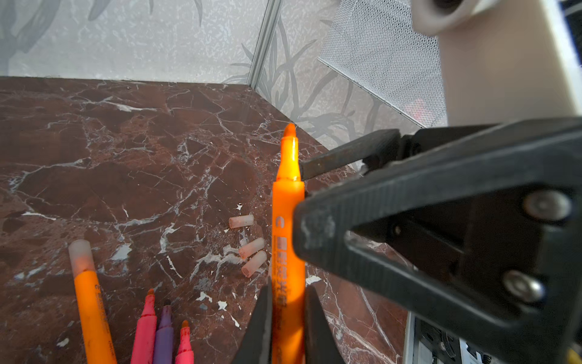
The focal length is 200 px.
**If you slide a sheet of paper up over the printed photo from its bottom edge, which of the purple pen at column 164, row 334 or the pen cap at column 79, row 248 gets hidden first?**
the purple pen

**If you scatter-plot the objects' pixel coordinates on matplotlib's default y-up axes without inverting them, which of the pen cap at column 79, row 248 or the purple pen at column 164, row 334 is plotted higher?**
the purple pen

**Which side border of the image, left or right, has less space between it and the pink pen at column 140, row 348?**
left

